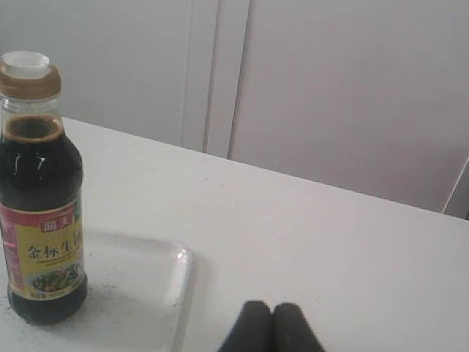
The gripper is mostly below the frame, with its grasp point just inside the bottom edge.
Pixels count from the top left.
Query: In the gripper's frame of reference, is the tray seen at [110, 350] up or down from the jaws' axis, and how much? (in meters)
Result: 0.200 m down
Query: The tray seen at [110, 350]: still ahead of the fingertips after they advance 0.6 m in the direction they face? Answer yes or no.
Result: No
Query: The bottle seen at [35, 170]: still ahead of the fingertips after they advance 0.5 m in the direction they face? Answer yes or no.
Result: No
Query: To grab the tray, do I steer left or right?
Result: Left
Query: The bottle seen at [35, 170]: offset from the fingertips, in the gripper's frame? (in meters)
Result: 0.168 m to the left; 0.028 m down; 0.249 m forward
